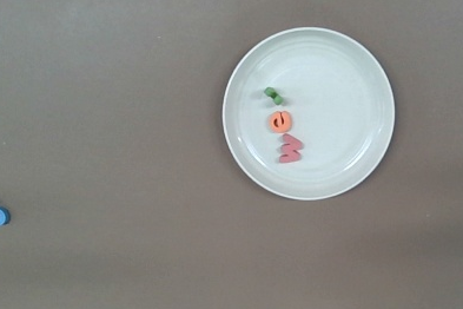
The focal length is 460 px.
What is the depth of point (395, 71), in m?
0.533
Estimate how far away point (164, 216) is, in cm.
58.7
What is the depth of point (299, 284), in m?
0.604
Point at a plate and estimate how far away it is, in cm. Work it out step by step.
Pixel: (333, 87)
Opposite edges: (308, 27), (308, 199)
Apparent span = 199 - 27 = 172 px
Physical span: about 20.0 cm
Distance from the camera = focal length * physical span / apparent span = 460 * 20.0 / 172 = 53.5 cm
